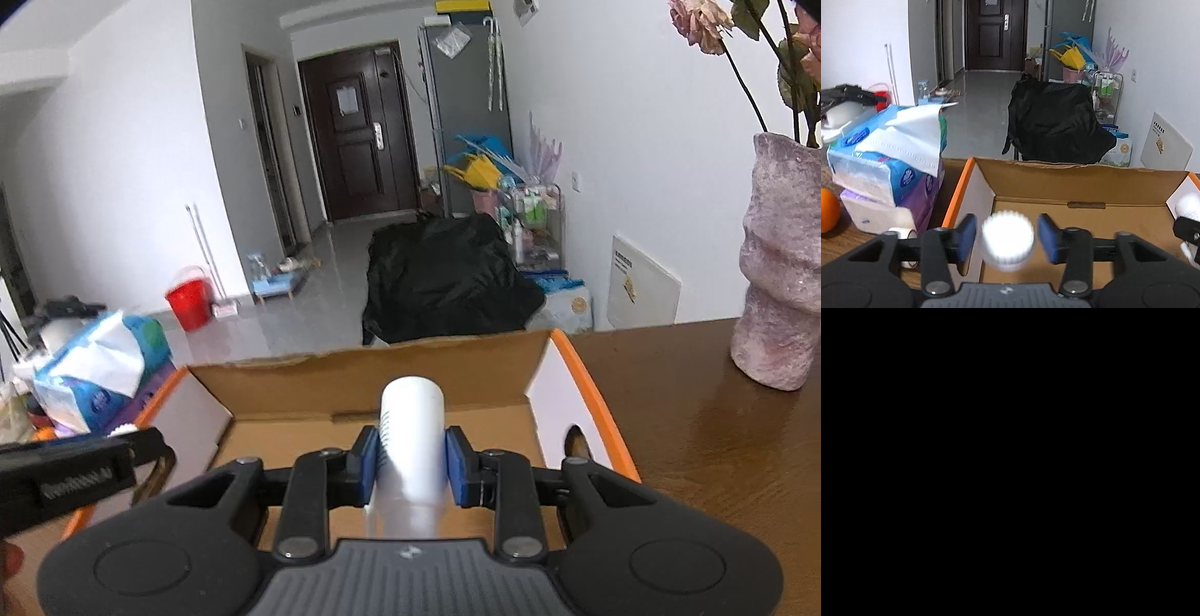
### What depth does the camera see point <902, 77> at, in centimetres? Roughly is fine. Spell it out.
two hundred thirty-one centimetres

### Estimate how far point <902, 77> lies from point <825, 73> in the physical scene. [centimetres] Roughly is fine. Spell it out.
one hundred twenty-two centimetres

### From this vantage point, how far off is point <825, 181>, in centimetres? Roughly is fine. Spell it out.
twenty-eight centimetres

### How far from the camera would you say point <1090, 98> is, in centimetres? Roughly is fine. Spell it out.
one hundred thirty-one centimetres

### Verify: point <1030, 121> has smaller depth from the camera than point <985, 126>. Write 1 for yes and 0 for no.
1

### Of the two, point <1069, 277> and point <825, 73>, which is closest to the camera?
point <1069, 277>

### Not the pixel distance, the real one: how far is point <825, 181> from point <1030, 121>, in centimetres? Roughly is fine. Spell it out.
one hundred twelve centimetres

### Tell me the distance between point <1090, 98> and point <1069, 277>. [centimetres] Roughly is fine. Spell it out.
one hundred thirty-seven centimetres

